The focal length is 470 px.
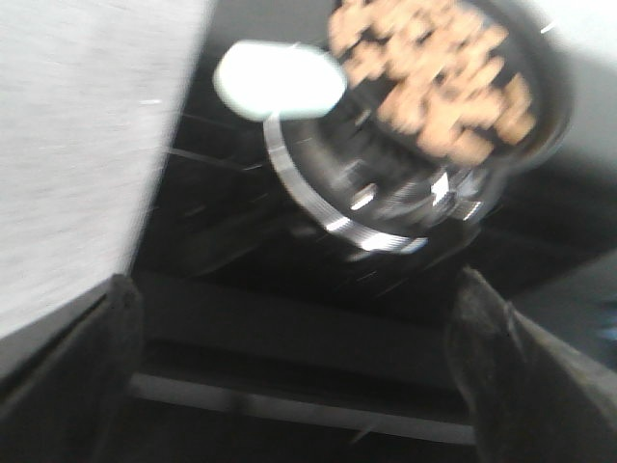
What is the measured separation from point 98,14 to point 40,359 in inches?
12.70

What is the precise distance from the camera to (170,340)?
0.248 metres

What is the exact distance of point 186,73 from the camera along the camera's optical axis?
1.083 feet

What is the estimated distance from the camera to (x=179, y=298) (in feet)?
0.847

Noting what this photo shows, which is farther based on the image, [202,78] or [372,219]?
[202,78]

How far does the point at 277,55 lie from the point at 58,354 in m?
0.158

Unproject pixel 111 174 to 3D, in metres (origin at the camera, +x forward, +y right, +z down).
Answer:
(0.281, -0.117, -0.021)

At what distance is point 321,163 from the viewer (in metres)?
0.311

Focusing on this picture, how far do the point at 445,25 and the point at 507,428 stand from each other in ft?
0.964

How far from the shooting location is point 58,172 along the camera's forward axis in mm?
272

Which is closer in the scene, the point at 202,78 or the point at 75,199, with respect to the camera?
the point at 75,199

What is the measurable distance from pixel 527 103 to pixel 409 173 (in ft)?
0.312

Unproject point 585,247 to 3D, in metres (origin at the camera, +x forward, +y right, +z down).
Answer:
(0.364, 0.211, 0.028)

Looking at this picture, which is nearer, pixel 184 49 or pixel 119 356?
pixel 119 356

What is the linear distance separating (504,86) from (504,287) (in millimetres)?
137

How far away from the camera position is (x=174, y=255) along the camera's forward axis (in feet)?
0.879

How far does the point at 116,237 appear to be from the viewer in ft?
0.872

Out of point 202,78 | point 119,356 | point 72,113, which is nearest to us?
point 119,356

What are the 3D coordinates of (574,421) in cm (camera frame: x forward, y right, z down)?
(6.7, 3.7, 3.0)

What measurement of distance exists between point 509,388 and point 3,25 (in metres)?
0.352

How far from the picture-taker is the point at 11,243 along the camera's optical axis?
0.814 ft

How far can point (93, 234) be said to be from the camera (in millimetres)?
263

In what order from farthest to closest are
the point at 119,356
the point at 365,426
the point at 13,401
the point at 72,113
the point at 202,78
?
the point at 202,78, the point at 72,113, the point at 365,426, the point at 119,356, the point at 13,401
